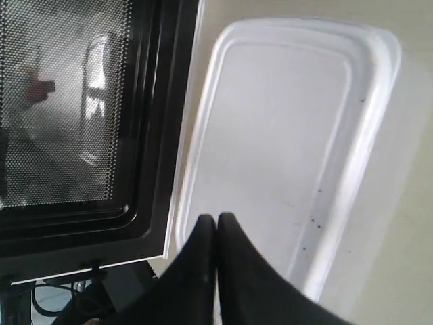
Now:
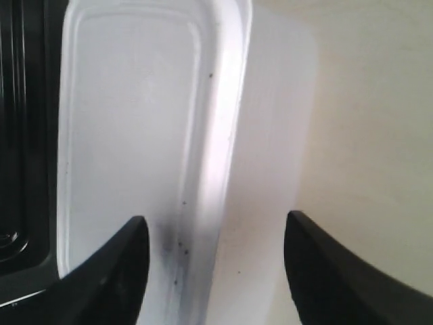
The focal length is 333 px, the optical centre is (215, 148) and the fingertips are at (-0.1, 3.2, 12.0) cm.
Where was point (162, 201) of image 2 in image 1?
[299, 189]
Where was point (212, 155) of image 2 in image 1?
[353, 158]
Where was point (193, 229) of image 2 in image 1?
[328, 210]
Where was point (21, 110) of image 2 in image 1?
[146, 105]
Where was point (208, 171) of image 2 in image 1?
[348, 170]
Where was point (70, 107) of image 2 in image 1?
[209, 109]
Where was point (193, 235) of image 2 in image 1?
[328, 215]
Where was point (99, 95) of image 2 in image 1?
[242, 103]
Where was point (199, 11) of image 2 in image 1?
[358, 53]
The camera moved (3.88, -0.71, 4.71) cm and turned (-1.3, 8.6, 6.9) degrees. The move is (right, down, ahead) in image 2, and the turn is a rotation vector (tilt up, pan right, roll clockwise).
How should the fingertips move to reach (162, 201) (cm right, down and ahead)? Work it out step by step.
Match in image 1: (299, 189)
Lens distortion: small
Corrected for the turn = (299, 189) rotated by (1.3, -8.6, -6.9) degrees = (251, 173)
Disparity in x = 251 - 162 = 89 px
Pixels from centre = 251 - 215 = 36 px
Depth = (focal length × move right - pixels from centre × move ahead) / disparity = (333 × 3.88 - 36 × 4.71) / 89 = (1292.04 - 169.56) / 89 = 1122.48 / 89 = 12.6 cm
Right of the camera = (x - centre x) × depth / focal length = (162 - 215) × 12.6 / 333 = -2.0 cm
Down from the camera = (y - centre y) × depth / focal length = (201 - 148) × 12.6 / 333 = 2.0 cm
From the fingertips = (right, down, depth) - fingertips = (-2.0, 2.0, 12.6) - (-0.1, 3.2, 12.0) = (-1.9, -1.2, 0.6) cm
Between the fingers? maybe
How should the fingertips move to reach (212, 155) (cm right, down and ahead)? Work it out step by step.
Match in image 1: (353, 158)
Lens distortion: small
Corrected for the turn = (353, 158) rotated by (1.3, -8.6, -6.9) degrees = (297, 137)
Disparity in x = 297 - 212 = 85 px
Pixels from centre = 297 - 215 = 82 px
Depth = (focal length × move right - pixels from centre × move ahead) / disparity = (333 × 3.88 - 82 × 4.71) / 85 = (1292.04 - 386.22) / 85 = 905.82 / 85 = 10.7 cm
Right of the camera = (x - centre x) × depth / focal length = (212 - 215) × 10.7 / 333 = -0.1 cm
Down from the camera = (y - centre y) × depth / focal length = (155 - 148) × 10.7 / 333 = 0.2 cm
From the fingertips = (right, down, depth) - fingertips = (-0.1, 0.2, 10.7) - (-0.1, 3.2, 12.0) = (0.0, -3.0, -1.3) cm
Between the fingers? no
